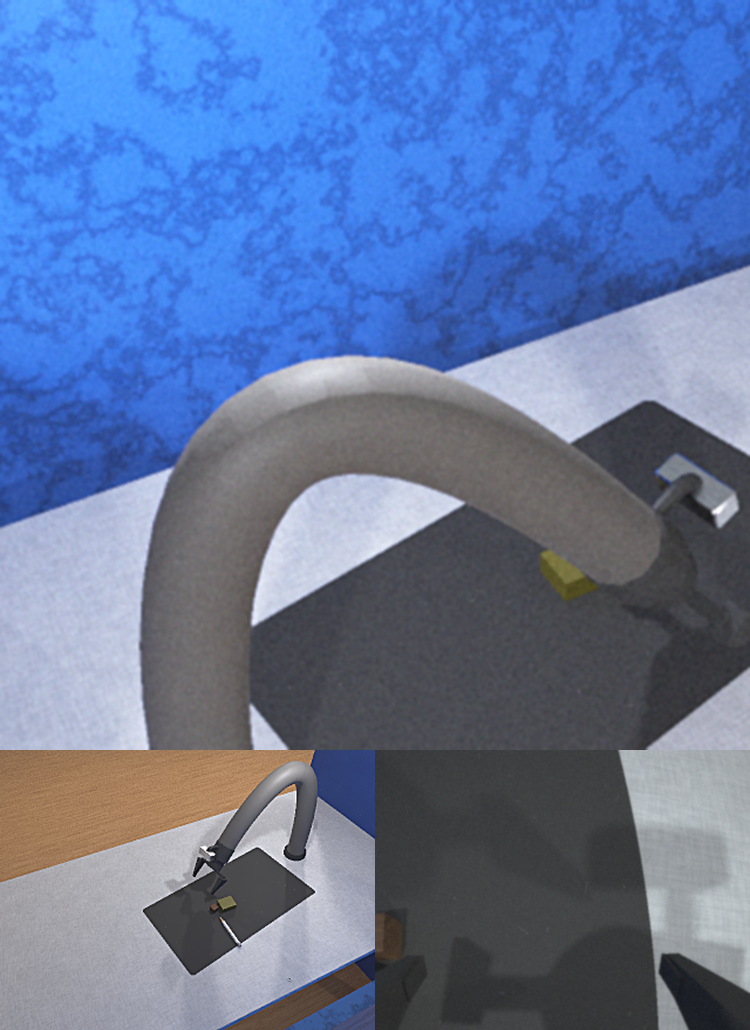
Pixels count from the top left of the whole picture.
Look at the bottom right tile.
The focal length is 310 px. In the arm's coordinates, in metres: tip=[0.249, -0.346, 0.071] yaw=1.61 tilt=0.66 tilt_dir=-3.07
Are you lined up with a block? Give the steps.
Block: pixel (377, 938)
Where the gripper would land if lowered straight down: (545, 976)
Error right in the image ≈ -0.089 m
Error up in the image ≈ 0.017 m
Image right, in the arm's axes = (cos(yaw), sin(yaw)) = (cos(1.61), sin(1.61)) = (-0.039, 0.999)
Image up, in the arm's axes = (-sin(yaw), cos(yaw)) = (-0.999, -0.039)
Move = error right * image right + error up * image up = -0.089 * (-0.039, 0.999) + 0.017 * (-0.999, -0.039) = (-0.014, -0.090) m
New position = tip + move = (0.249, -0.346) + (-0.014, -0.090) = (0.235, -0.436) m
Distance to move = sqrt((-0.014)^2 + (-0.090)^2) = 0.091 m
Lined up (within 0.02 m)? 0.091 >= 0.02, so no
